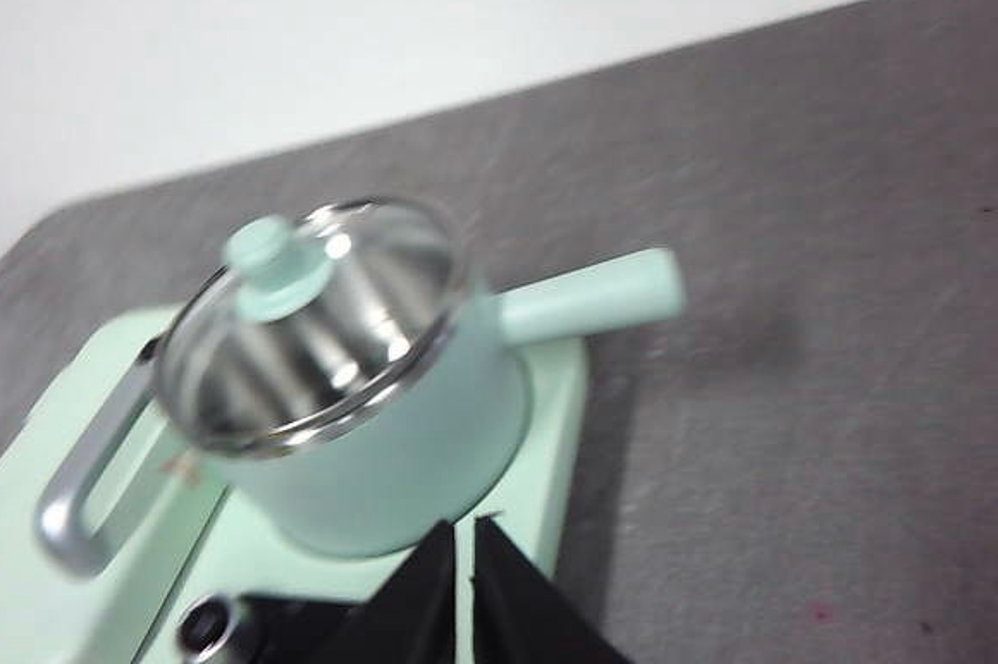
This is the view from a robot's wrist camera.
Operator: If you reflected this image in a mirror held along its bottom edge, would the reflection show the chrome handle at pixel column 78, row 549 to the left or right of the lid?
1. right
2. left
Robot: 2
Operator: After rotating the photo 90 degrees counterclockwise, is the chrome handle lower or higher than the lid?
1. lower
2. higher
Robot: 1
